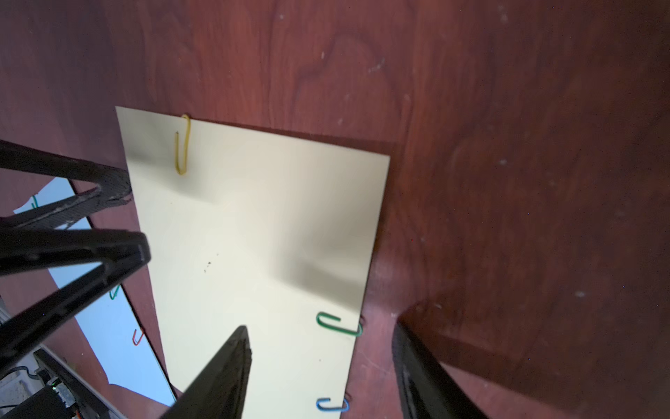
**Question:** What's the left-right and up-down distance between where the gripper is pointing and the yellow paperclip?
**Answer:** 7.3cm left, then 4.9cm up

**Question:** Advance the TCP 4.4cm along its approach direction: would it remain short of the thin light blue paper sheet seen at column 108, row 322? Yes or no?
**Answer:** Yes

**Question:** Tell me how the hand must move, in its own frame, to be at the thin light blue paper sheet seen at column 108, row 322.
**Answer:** 20.2cm left, then 10.1cm down, then 8.7cm forward

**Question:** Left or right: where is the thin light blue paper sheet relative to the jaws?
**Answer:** Left

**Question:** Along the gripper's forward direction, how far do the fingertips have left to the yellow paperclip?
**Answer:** 5.1cm

